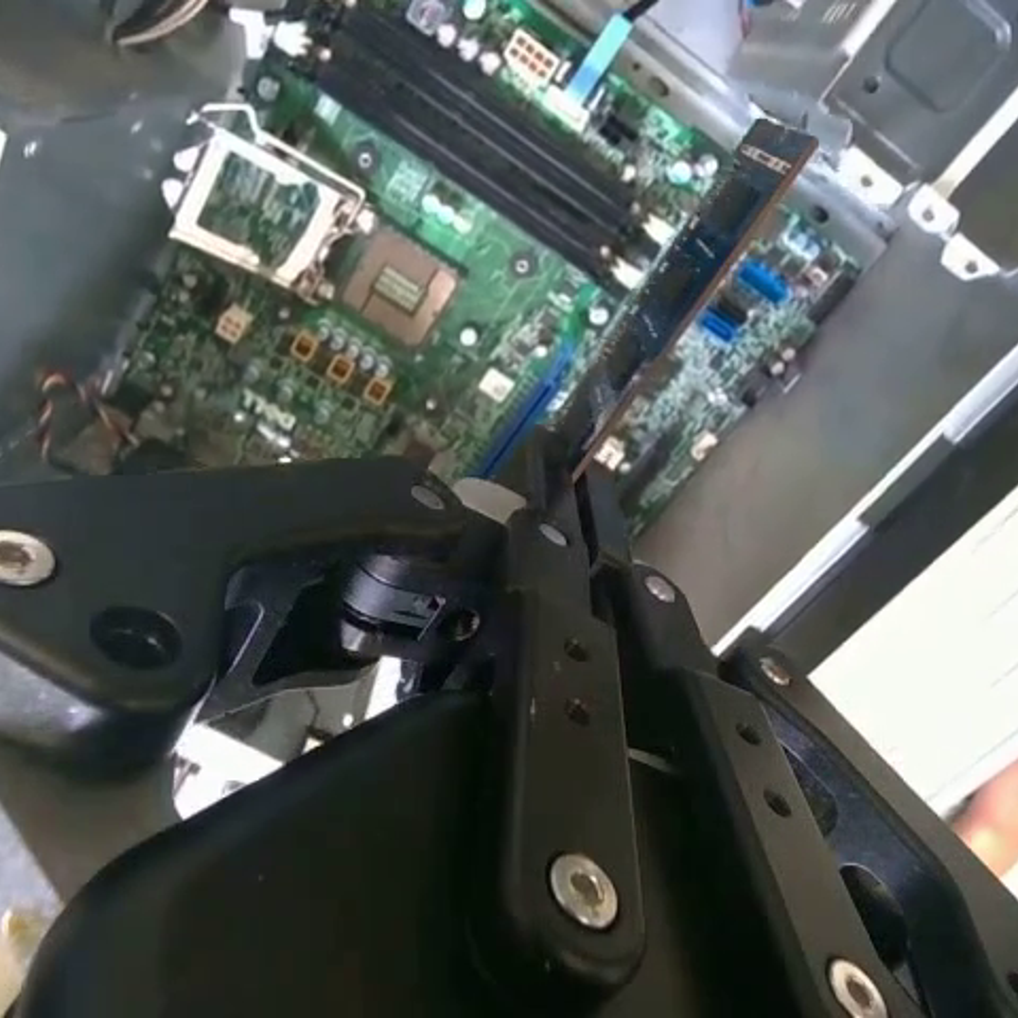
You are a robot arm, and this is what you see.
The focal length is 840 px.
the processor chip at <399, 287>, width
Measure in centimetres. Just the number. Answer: 4.0
